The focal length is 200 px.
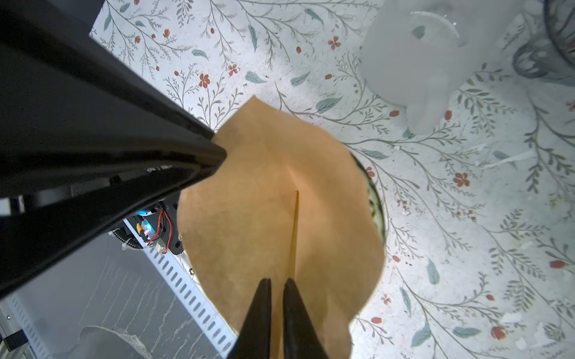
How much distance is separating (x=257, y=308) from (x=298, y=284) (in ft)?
0.12

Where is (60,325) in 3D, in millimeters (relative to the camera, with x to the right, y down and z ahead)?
(-423, 277, 391)

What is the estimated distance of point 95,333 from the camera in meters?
0.36

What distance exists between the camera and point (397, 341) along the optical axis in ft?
0.73

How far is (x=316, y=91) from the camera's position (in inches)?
9.53

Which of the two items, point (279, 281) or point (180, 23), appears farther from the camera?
point (180, 23)

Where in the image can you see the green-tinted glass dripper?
[375,202]

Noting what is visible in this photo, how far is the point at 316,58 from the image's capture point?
0.24m

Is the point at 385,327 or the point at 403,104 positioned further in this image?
the point at 385,327

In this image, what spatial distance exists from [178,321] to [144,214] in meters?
0.16

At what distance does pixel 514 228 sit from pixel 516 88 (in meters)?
0.12

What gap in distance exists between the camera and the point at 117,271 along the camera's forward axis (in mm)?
344

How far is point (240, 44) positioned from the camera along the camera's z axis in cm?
26.9

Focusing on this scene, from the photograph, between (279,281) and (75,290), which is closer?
(279,281)

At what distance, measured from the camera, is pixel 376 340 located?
22.9 centimetres

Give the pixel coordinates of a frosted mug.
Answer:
(413,55)

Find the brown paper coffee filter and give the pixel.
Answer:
(264,202)

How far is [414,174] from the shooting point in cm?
21.4

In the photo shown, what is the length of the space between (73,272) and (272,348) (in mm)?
500

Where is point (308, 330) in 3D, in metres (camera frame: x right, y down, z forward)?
(0.010, 0.046, 0.063)
